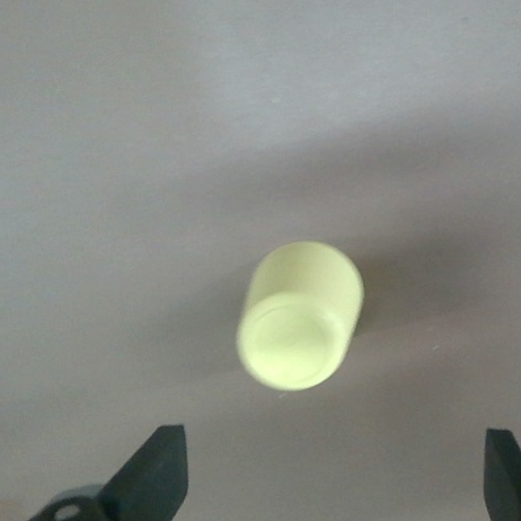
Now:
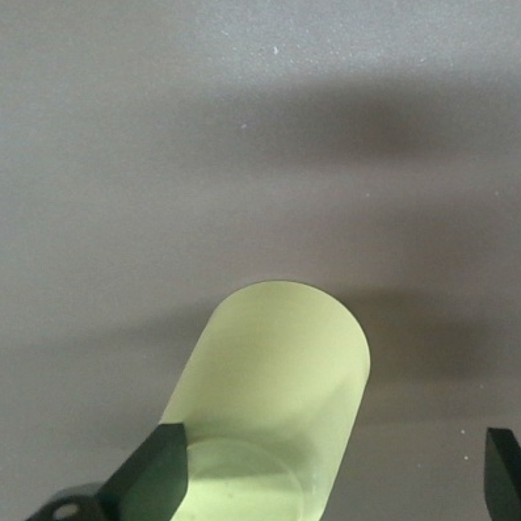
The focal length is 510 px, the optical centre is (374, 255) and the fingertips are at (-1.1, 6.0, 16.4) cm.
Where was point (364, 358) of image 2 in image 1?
[362, 289]
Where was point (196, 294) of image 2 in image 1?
[237, 265]
